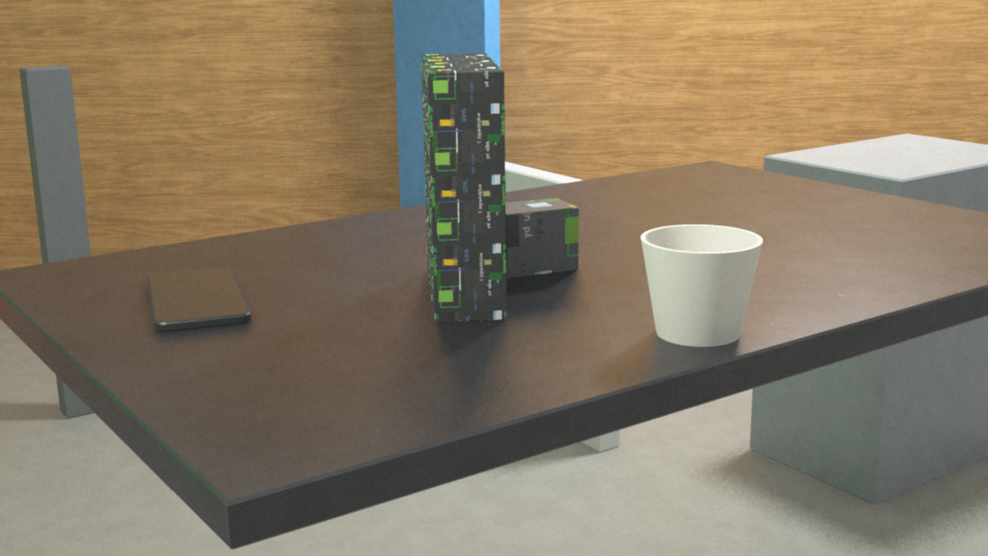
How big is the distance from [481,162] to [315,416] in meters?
0.26

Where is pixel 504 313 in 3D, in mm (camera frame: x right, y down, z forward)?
(8, 29, 963)

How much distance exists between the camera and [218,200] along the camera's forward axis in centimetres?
396.7

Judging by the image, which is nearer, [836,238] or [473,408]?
[473,408]

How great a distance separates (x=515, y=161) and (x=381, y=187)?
454 millimetres

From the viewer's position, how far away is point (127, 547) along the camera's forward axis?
7.451 feet

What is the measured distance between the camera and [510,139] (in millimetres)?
3927

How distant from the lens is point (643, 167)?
396.0cm

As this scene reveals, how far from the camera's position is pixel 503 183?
3.064 feet

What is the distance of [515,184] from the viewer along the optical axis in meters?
2.76

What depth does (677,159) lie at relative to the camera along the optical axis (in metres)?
3.95

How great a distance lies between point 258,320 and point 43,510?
168.1cm

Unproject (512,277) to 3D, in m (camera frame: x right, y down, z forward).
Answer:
(0.017, 0.000, 1.086)

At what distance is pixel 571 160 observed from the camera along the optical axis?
394.9 cm

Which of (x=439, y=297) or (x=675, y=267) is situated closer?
(x=675, y=267)

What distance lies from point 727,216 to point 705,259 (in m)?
0.47

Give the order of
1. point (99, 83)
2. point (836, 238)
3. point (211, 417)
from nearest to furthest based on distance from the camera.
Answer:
1. point (211, 417)
2. point (836, 238)
3. point (99, 83)
